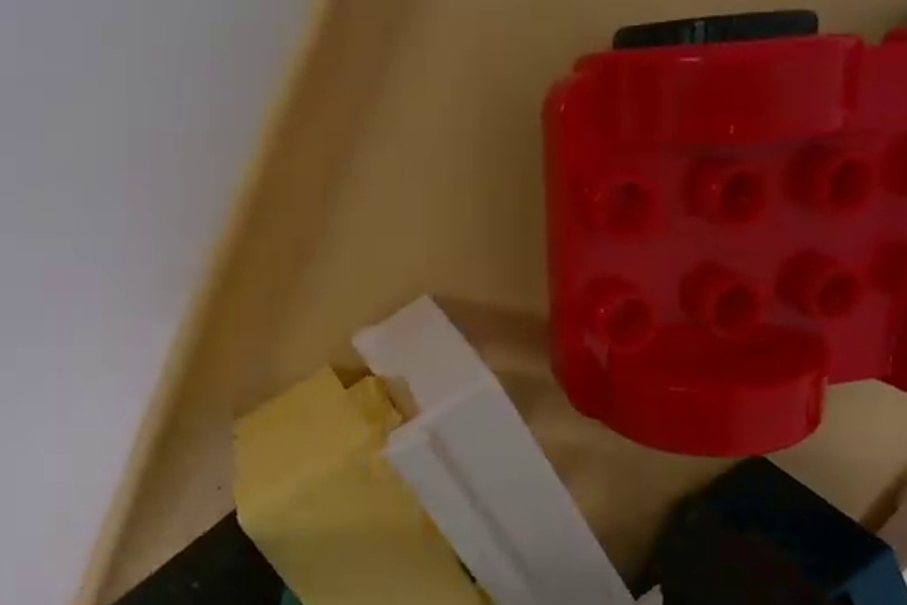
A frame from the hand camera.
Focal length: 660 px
In the camera's picture, would you move the gripper up or down to point at the yellow block located at (326,511)? up
Horizontal alignment with the tray located at (394,190) requires moving which way, left or right? left
How far does the long white strip located at (470,457) sit from the gripper fingertips (centimetres)? Number only. 2.2
What is the lateral distance, with direction, from the gripper tips to the yellow block located at (326,511) (centimetres)? Number only. Use signs: + is right. -1.8
Ignoring left-right and up-down, how far ahead of the fingers along the gripper's pointing direction is the tray located at (394,190) (centimetres)? Number only. 3.3
